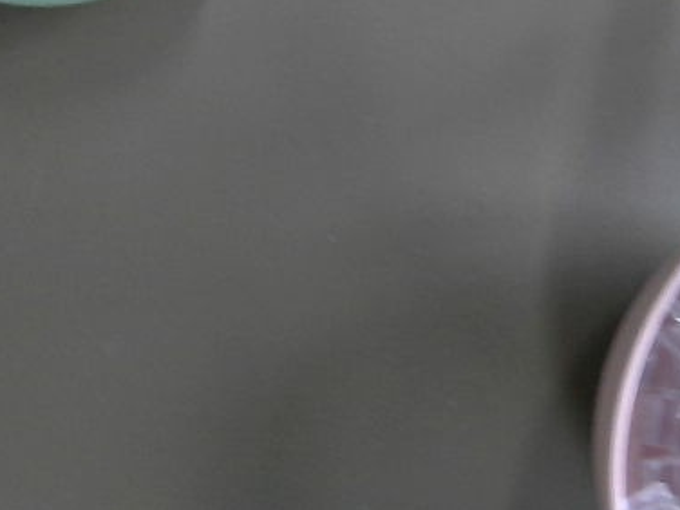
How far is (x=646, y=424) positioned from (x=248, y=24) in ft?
0.736

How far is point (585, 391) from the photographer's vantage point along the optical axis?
0.339m

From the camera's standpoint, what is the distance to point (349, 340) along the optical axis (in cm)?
33.8

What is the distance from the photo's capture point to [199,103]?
0.339 meters

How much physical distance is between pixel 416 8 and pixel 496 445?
0.183 meters

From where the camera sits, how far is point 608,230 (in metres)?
0.341

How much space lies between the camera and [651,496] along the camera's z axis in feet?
0.971

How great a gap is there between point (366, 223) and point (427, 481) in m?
0.106

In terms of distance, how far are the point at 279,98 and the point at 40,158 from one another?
9.4cm

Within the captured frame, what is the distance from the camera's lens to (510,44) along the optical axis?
1.123ft

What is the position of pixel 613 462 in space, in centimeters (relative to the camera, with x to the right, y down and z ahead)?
(8.0, 6.1, 24.2)

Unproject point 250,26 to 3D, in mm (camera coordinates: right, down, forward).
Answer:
(-36, -93, 340)

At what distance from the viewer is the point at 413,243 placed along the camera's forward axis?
0.340 meters

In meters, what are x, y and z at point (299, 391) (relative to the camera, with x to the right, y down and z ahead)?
(-0.016, 0.054, 0.337)

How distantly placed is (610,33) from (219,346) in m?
0.208

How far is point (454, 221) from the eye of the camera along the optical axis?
0.340 m

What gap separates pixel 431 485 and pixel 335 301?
0.083 meters

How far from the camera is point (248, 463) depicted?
33.6 cm
